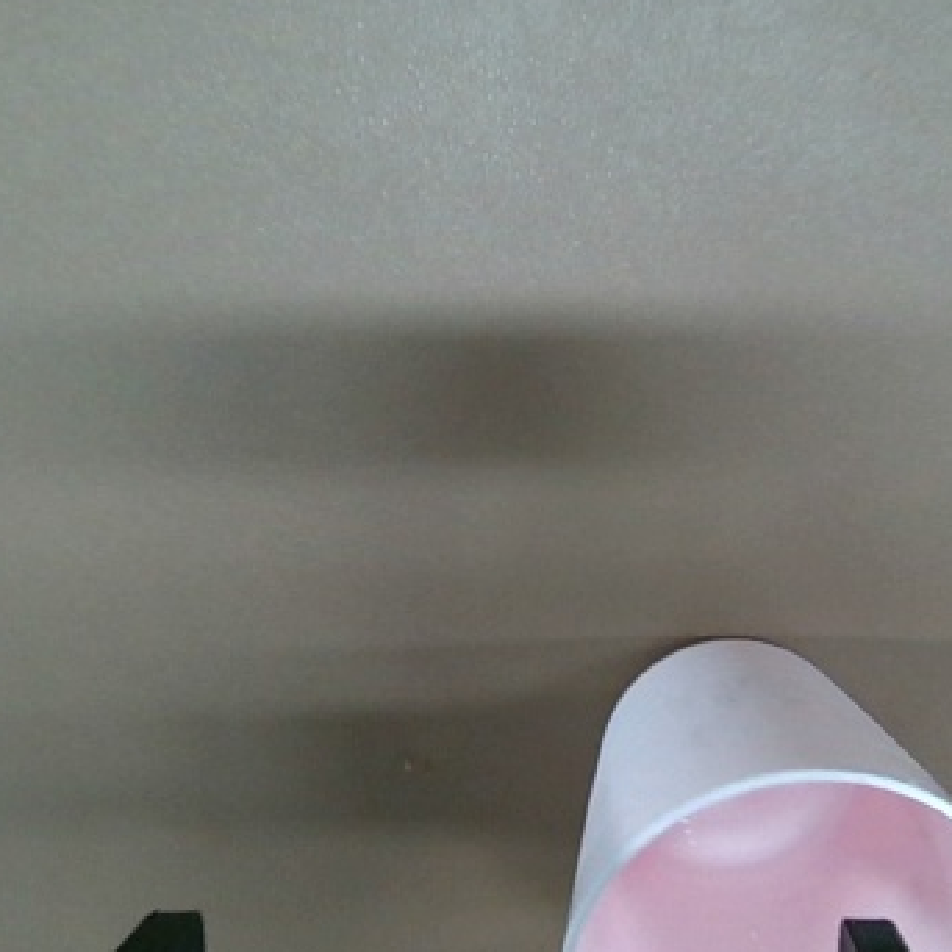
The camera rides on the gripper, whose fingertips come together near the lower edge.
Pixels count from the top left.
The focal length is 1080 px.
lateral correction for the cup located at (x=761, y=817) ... Right.
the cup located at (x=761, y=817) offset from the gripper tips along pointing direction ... 7.8cm.
